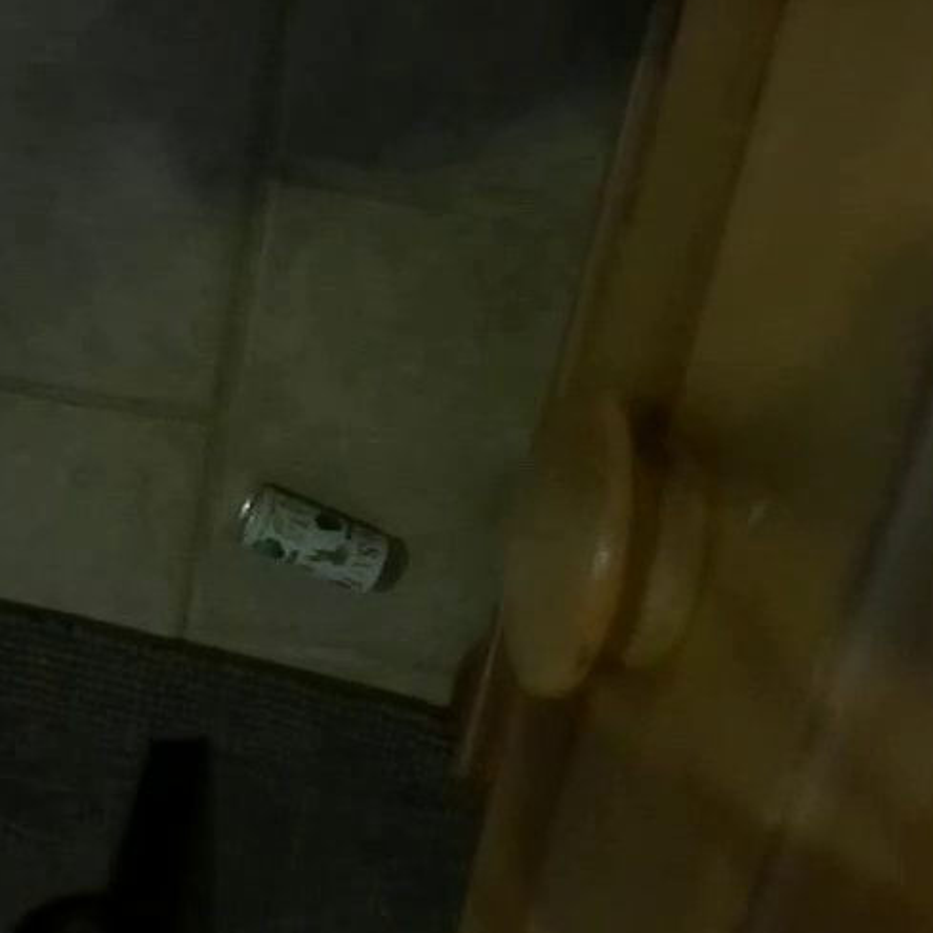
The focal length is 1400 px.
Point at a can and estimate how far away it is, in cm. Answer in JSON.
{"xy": [290, 525], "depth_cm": 91.6}
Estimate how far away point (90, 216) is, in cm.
84.8
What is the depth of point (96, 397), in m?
0.893
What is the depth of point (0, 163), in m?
0.832
